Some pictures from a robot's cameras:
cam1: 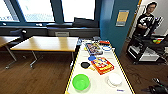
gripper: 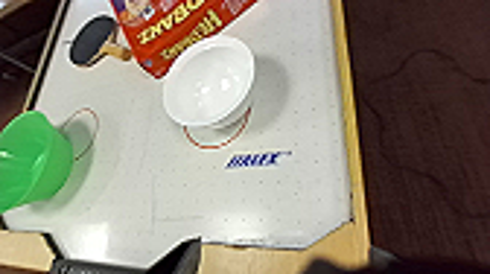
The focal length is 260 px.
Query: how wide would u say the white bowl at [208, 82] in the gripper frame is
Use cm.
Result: roughly 13.6 cm
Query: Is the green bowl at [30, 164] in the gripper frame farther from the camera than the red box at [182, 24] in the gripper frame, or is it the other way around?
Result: the green bowl
